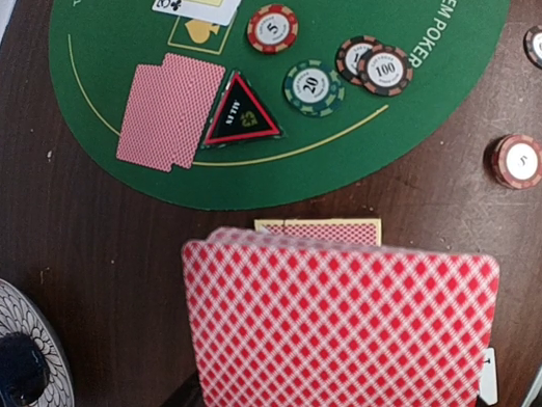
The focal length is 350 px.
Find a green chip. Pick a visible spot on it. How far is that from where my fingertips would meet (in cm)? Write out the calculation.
Where the fingertips would meet: pixel (324, 386), depth ~ 9.3 cm
Green chip: pixel (315, 90), depth ~ 24.8 cm
Ahead = object depth - fingertip depth = 24.8 - 9.3 = 15.5 cm
Right of the fingertips ~ -0.5 cm
Down from the fingertips ~ -13.7 cm
Distance = sqrt(ahead**2 + right**2 + down**2) = sqrt(15.5**2 + (-0.5)**2 + (-13.7)**2) = 20.7 cm
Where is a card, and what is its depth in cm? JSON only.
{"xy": [213, 5], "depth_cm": 25.8}
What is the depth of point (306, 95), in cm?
24.9
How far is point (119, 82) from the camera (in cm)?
27.5
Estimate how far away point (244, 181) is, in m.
0.267
